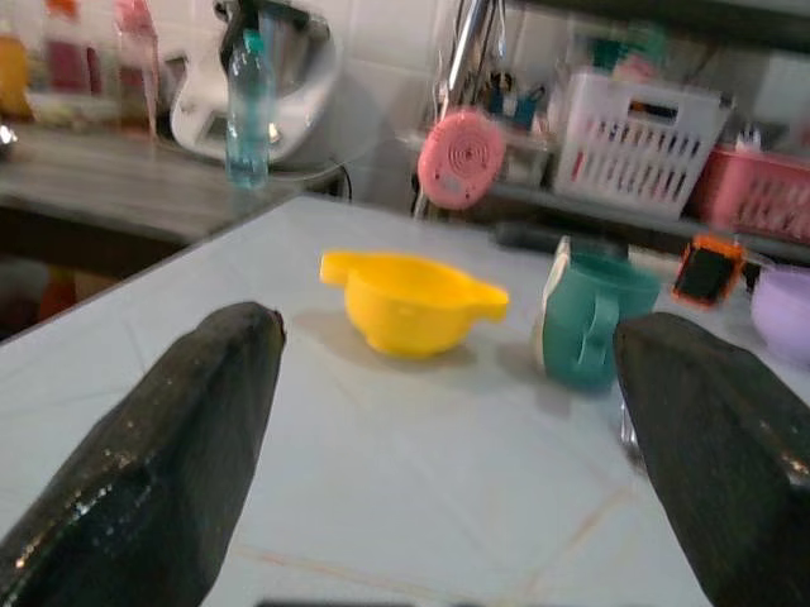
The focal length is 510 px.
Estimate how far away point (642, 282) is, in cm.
39.0
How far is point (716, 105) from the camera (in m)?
0.77
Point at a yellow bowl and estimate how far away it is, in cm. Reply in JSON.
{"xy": [411, 301], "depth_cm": 34.1}
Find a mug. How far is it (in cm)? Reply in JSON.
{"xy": [596, 314], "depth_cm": 34.0}
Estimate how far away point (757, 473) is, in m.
0.06
